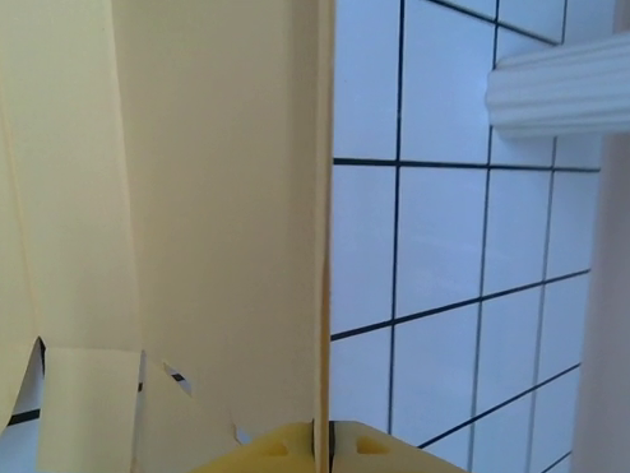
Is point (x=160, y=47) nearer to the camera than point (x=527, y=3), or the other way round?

Point (x=160, y=47).

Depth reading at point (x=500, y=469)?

About 43.2 cm.

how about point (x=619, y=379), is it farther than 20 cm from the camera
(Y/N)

Y.

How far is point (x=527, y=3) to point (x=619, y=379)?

About 39.1 cm.

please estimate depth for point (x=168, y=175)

About 17.8 cm.

